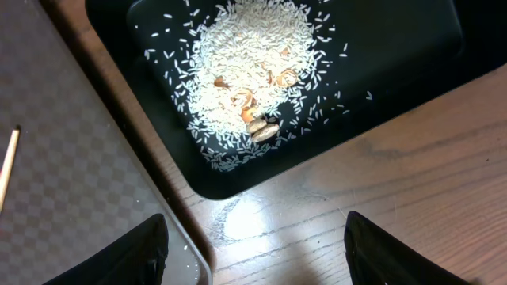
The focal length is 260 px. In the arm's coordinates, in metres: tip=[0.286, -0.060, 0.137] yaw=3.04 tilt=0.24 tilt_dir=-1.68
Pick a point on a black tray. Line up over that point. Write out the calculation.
Black tray: pixel (426, 44)
Spot straight below the gripper: (251, 149)
Error right in the picture ≈ 0.148 m
Error up in the picture ≈ 0.095 m
Picture right, in the arm's axes = (cos(yaw), sin(yaw)) = (cos(3.04), sin(3.04)) = (-0.995, 0.101)
Picture up, in the arm's axes = (-sin(yaw), cos(yaw)) = (-0.101, -0.995)
Move = error right * picture right + error up * picture up = 0.148 * (-0.995, 0.101) + 0.095 * (-0.101, -0.995) = (-0.157, -0.080) m
Goal = tip + move = (0.286, -0.060) + (-0.157, -0.080) = (0.129, -0.140) m
Distance to move = sqrt((-0.157)^2 + (-0.080)^2) = 0.176 m
Lined up before moving (within 0.02 m)? 0.176 >= 0.02, so no
